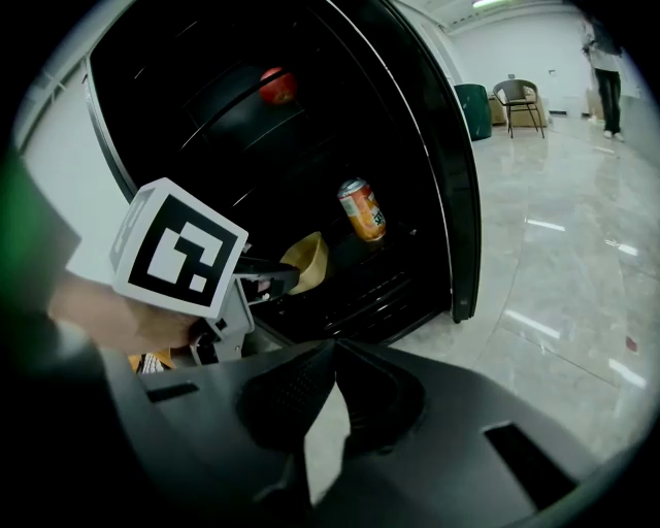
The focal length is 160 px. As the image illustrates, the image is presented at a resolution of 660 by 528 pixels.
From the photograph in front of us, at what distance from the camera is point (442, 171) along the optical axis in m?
0.138

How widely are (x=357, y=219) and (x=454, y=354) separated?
373 mm

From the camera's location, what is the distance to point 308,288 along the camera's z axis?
29.7cm

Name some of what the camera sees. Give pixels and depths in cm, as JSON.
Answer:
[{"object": "fridge", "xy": [454, 206], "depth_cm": 15.8}]

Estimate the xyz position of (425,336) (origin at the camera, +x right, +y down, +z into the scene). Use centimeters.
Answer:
(23.6, 18.8, 34.4)

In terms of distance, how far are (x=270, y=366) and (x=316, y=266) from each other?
22.5 cm

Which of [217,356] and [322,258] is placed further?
[322,258]

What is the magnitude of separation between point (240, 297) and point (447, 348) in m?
0.426

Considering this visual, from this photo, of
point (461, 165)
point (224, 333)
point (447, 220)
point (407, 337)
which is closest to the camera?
point (224, 333)

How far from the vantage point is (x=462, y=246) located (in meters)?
0.188

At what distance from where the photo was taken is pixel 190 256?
0.072 meters

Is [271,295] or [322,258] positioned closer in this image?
[271,295]

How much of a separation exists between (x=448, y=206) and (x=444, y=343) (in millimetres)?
326

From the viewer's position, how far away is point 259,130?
0.317 m

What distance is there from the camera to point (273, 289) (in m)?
0.157

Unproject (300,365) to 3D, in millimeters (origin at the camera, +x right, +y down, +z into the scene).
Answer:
(-17, 52, 70)

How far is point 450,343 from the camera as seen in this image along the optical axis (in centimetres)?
29.6

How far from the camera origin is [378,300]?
347 millimetres
